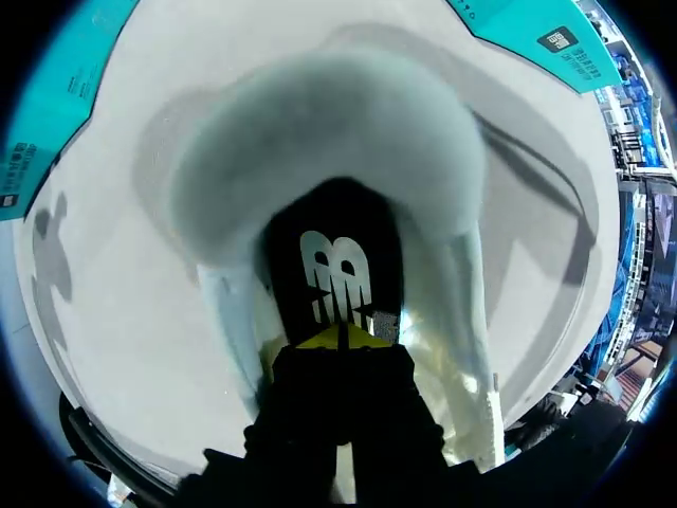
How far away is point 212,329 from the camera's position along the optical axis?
13.0 centimetres

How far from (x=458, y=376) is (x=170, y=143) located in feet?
0.994

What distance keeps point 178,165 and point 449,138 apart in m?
0.191

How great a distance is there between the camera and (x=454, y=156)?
141mm

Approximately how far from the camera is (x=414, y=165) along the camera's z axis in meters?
0.135

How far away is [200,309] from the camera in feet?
0.418

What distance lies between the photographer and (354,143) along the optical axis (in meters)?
0.129

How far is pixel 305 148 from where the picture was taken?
125 millimetres

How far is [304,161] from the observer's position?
12.5 centimetres

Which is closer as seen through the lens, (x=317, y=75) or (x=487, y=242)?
(x=317, y=75)

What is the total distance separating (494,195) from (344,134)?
0.413 feet

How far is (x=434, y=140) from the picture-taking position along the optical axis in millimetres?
136

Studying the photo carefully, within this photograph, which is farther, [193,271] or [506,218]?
[506,218]

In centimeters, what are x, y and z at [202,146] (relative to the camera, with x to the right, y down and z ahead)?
(-9.1, -6.3, 11.4)

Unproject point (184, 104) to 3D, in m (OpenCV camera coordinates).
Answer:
(-0.114, -0.100, 0.107)

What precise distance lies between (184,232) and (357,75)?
0.509ft

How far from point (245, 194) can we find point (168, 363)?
0.160 meters

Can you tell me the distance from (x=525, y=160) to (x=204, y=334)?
0.310m

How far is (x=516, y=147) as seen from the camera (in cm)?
14.7

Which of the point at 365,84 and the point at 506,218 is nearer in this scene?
the point at 365,84

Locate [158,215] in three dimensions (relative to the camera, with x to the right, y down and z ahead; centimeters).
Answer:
(-12.8, -2.0, 11.5)
